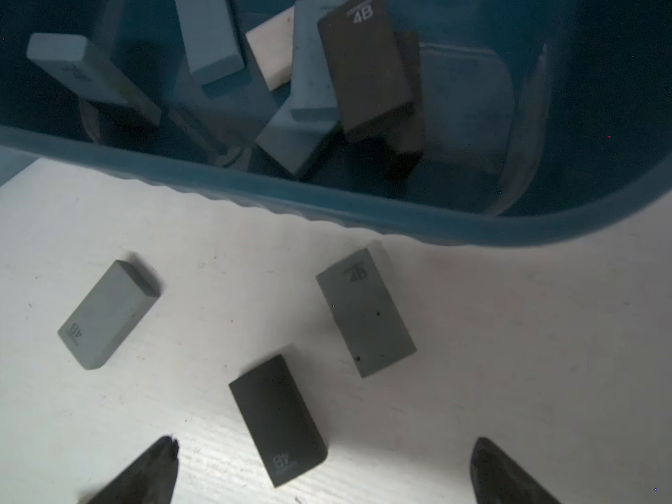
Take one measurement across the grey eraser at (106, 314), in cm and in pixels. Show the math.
Actual size ~ 2.6 cm
Endpoints: (85, 297), (129, 333)
Apparent size = sqrt((129 - 85)**2 + (333 - 297)**2) = 57 px
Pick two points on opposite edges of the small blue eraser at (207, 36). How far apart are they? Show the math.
Actual size ~ 2.5 cm
Endpoints: (184, 43), (235, 30)
Apparent size = sqrt((235 - 184)**2 + (43 - 30)**2) = 53 px
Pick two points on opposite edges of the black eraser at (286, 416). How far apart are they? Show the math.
Actual size ~ 2.6 cm
Endpoints: (250, 434), (306, 407)
Apparent size = sqrt((306 - 250)**2 + (434 - 407)**2) = 62 px
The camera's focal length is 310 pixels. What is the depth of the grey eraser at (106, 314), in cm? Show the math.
Depth = focal length * actual size / apparent size = 310 * 2.6 / 57 = 14.1 cm
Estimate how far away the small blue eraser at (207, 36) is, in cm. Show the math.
Depth = focal length * actual size / apparent size = 310 * 2.5 / 53 = 14.6 cm
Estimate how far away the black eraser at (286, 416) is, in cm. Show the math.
Depth = focal length * actual size / apparent size = 310 * 2.6 / 62 = 13.0 cm
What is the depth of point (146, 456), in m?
0.083
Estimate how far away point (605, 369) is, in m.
0.123
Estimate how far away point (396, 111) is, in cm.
11.0
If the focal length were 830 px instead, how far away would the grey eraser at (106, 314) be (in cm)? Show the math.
Depth = focal length * actual size / apparent size = 830 * 2.6 / 57 = 37.9 cm
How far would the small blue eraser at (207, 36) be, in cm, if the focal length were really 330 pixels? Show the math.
Depth = focal length * actual size / apparent size = 330 * 2.5 / 53 = 15.6 cm
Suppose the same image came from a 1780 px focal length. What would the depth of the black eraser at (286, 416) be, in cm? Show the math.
Depth = focal length * actual size / apparent size = 1780 * 2.6 / 62 = 74.6 cm
